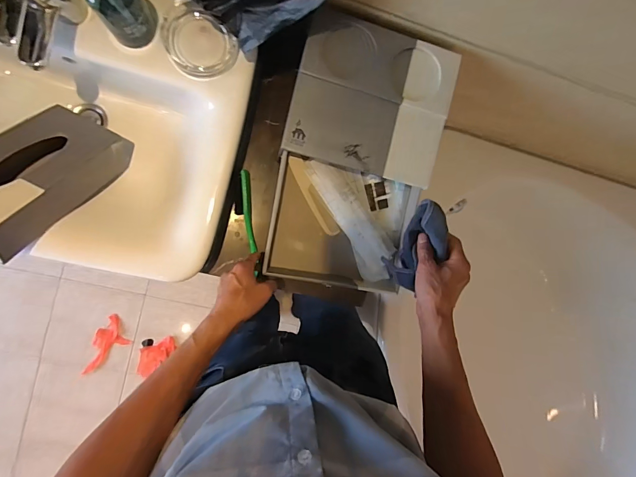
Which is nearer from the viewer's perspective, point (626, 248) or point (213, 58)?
point (213, 58)

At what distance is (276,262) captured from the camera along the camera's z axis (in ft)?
2.04

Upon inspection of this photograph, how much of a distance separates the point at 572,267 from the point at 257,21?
56.20 inches

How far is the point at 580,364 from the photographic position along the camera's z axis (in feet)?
4.61

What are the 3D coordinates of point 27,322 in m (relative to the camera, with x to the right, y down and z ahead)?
(-1.037, 0.300, 1.253)

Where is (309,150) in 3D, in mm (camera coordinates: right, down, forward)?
(-14, -138, 555)

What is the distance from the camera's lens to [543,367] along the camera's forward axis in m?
1.52

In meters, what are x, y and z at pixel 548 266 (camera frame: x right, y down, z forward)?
(0.923, 0.112, 1.431)

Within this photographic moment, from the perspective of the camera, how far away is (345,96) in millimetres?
566

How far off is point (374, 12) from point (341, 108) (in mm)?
149

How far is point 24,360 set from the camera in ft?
4.12

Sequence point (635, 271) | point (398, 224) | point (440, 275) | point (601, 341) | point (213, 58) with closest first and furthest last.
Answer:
point (440, 275) < point (213, 58) < point (398, 224) < point (635, 271) < point (601, 341)

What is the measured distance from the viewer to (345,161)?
1.853 ft

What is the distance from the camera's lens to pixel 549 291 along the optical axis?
144.4 cm

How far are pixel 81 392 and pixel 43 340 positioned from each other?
0.760ft

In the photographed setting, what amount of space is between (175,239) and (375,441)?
16.19 inches

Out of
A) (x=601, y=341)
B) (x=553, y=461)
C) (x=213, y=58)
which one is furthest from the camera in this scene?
(x=553, y=461)

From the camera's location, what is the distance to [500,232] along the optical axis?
5.082 feet

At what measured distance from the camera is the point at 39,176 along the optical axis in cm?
49.2

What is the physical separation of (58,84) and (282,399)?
629 millimetres

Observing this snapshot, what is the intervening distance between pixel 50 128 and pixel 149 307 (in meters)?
0.92

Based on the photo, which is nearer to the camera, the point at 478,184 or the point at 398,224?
the point at 398,224
